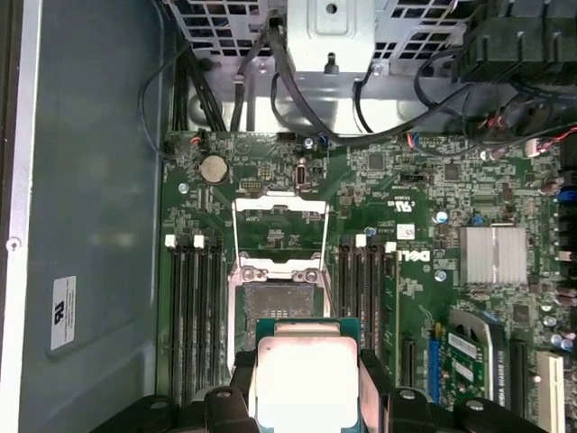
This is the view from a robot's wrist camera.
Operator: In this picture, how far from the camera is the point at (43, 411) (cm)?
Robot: 14.3 centimetres
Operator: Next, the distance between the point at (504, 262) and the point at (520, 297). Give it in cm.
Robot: 3.5 centimetres
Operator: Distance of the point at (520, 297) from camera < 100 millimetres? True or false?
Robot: false
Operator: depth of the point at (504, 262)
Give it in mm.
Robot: 256 millimetres
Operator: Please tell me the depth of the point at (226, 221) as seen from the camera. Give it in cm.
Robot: 27.0 centimetres
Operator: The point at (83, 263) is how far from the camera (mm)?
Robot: 172 millimetres
